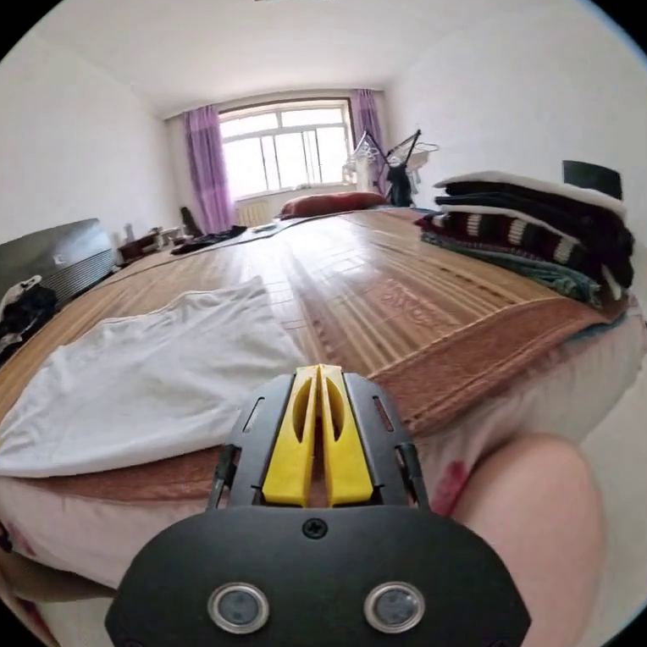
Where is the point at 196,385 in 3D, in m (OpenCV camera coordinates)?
(-0.140, 0.067, 0.236)

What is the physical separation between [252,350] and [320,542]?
0.847 ft

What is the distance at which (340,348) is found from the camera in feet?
0.895

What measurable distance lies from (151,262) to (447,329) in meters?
1.621

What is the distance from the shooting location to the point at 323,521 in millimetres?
43

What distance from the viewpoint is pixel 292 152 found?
374.7 centimetres

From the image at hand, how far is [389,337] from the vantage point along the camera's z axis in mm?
253

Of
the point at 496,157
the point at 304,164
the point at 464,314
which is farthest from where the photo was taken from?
the point at 304,164

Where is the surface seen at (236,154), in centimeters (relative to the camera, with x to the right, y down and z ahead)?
(-151.3, -303.7, 351.1)

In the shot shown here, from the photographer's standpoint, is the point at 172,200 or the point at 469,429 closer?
the point at 469,429

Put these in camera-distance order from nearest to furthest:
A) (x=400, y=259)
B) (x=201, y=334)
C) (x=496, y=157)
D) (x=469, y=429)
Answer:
(x=469, y=429)
(x=201, y=334)
(x=400, y=259)
(x=496, y=157)

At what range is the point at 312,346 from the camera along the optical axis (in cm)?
29.5

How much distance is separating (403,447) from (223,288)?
0.541 m

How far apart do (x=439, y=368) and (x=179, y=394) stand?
26.7 centimetres

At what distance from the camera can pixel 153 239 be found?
2.002 m

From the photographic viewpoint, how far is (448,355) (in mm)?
203

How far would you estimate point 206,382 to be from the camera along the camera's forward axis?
0.241 meters

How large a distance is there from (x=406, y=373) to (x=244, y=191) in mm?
4633

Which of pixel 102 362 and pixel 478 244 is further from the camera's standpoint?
pixel 478 244

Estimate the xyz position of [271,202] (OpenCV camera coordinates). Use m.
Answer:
(-0.916, -2.170, 3.944)

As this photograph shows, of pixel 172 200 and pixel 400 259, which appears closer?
pixel 400 259

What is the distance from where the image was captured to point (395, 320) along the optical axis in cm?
27.3

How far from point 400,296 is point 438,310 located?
6.1cm
